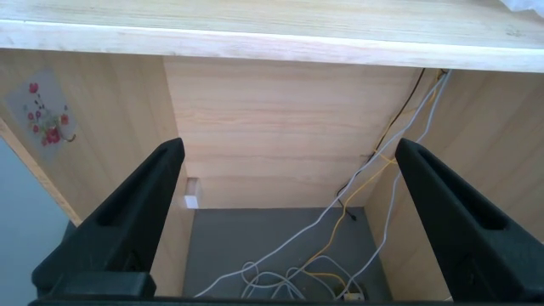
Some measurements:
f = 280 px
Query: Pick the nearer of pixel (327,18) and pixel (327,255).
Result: pixel (327,18)
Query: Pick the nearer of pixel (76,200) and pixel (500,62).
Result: pixel (500,62)
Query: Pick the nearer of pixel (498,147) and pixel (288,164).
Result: pixel (498,147)
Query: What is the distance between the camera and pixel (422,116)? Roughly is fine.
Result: 0.79 meters
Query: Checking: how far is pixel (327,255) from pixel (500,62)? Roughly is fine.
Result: 0.93 meters
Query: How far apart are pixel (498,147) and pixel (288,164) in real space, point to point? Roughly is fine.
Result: 0.56 meters
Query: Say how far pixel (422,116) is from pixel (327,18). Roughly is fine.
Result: 0.71 meters
